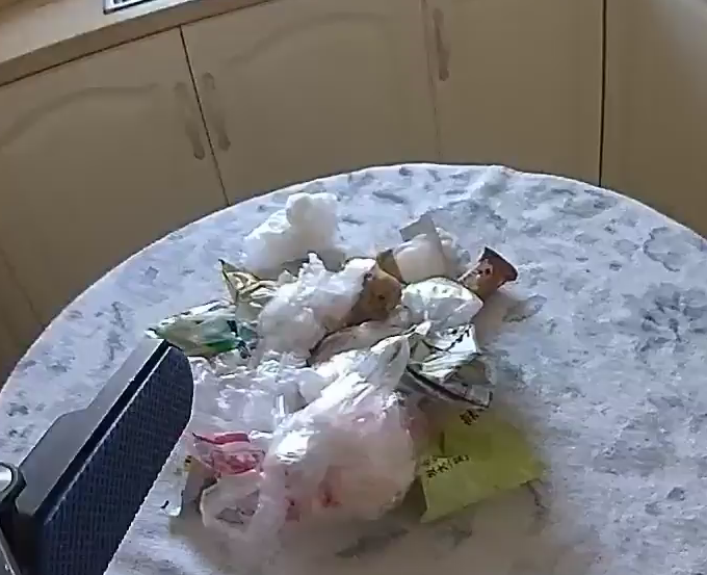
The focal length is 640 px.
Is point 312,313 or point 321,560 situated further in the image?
point 312,313

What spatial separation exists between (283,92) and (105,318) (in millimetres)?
635

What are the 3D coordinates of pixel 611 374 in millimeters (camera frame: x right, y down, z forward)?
(147, 55, 351)

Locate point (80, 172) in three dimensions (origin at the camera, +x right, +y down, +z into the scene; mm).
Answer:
(-440, -164, 951)

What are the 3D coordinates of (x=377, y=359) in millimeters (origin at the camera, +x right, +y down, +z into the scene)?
(11, 35, 312)

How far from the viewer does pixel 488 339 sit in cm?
39.7

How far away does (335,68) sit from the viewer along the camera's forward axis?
101.0 cm

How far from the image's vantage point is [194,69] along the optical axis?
92.5 cm

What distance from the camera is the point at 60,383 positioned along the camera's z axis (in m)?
0.423

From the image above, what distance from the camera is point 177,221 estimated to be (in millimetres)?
1065

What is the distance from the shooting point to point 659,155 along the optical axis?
46.54 inches

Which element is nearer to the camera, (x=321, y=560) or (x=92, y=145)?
(x=321, y=560)

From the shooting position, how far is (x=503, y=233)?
0.469m

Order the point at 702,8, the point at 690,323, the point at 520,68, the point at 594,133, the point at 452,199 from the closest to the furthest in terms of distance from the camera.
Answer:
the point at 690,323, the point at 452,199, the point at 702,8, the point at 520,68, the point at 594,133

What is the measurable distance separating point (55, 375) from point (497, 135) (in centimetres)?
99.6

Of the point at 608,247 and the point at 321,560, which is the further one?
the point at 608,247

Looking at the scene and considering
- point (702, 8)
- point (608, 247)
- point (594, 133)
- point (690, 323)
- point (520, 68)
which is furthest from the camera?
point (594, 133)

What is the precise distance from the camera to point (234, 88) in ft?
3.184

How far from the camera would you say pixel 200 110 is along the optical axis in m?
0.968

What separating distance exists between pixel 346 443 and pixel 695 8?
101.6cm

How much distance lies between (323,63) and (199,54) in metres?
0.209

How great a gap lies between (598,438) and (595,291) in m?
0.118

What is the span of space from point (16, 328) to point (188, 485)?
88.2cm
